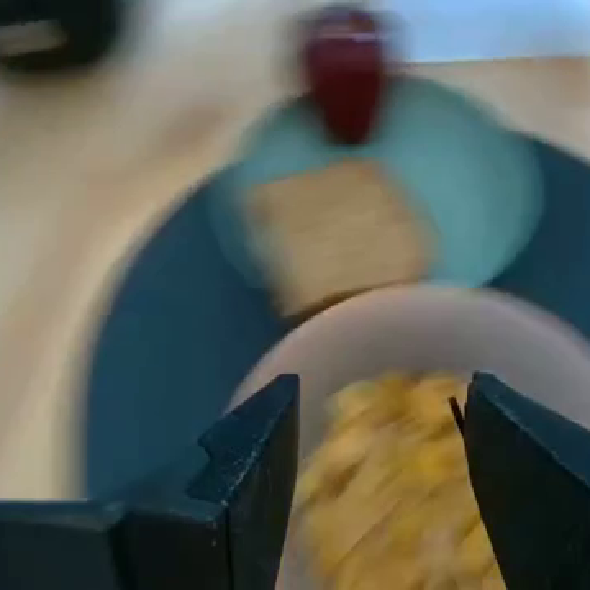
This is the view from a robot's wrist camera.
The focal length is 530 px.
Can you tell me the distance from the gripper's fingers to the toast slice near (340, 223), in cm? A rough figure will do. 21 cm
